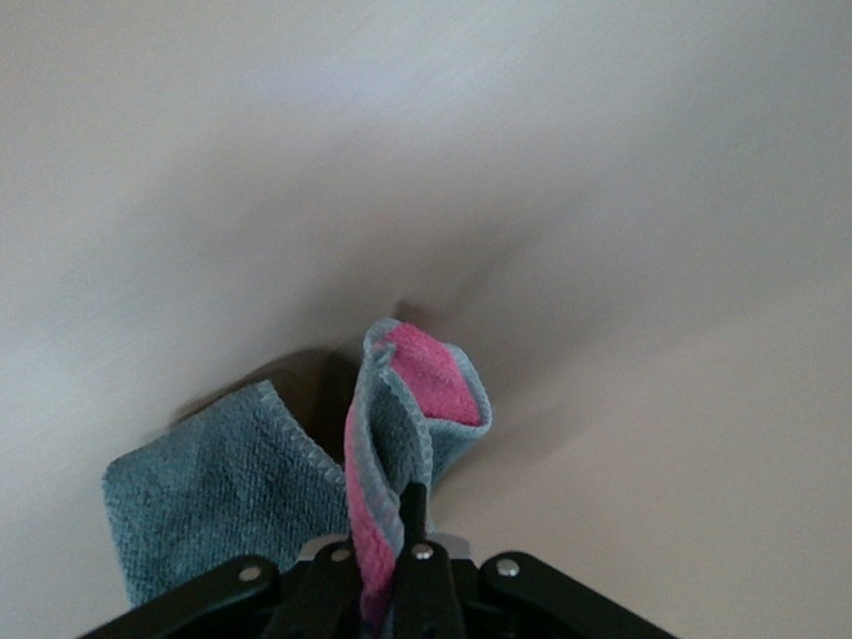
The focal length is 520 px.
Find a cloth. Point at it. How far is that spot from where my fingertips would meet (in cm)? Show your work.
Where the fingertips would meet: at (395, 509), depth ≈ 16.4 cm
Cloth: at (234, 482), depth ≈ 16.4 cm
Forward = object depth - fingertip depth = 16.4 - 16.4 = 0.0 cm
Right of the fingertips ≈ -5.1 cm
Down from the fingertips ≈ -0.8 cm
Distance = √(forward² + right² + down²) = √(0.0² + (-5.1)² + (-0.8)²) = 5.2 cm
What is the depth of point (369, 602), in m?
0.11
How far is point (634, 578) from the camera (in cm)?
21.8
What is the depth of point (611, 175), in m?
0.16
